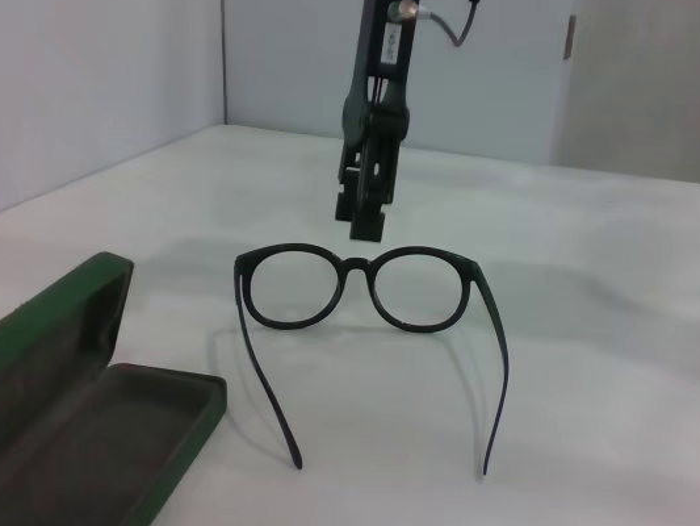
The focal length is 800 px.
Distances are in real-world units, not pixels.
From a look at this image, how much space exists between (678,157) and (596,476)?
1589 mm

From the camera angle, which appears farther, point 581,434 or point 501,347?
point 501,347

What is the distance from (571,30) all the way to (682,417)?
0.52 metres

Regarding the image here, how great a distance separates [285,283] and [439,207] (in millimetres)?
220

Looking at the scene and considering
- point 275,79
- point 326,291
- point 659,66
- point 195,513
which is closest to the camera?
point 195,513

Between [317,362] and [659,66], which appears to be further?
[659,66]

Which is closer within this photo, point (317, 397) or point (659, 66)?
point (317, 397)

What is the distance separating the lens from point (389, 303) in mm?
530

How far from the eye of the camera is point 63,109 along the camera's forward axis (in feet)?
2.30

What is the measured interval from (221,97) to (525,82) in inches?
14.38

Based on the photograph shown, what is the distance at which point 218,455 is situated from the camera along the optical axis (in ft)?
1.22

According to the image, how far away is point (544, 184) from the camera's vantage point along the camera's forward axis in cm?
79.3

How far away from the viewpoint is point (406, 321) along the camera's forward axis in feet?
1.66

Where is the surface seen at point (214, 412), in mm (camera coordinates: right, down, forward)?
(-65, 72, 386)

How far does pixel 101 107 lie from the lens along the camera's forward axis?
2.468 feet

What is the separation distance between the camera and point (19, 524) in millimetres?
313

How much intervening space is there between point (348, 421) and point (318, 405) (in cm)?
2.0

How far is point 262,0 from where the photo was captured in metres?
0.92

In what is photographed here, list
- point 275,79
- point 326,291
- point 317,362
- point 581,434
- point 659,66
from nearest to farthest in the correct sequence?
point 581,434
point 317,362
point 326,291
point 275,79
point 659,66

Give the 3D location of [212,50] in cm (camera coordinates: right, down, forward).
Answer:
(-16.0, -24.7, 93.5)

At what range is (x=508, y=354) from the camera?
47.1 cm

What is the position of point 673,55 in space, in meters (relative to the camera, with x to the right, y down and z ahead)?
(0.689, -0.442, 1.723)

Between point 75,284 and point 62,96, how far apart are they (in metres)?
0.40
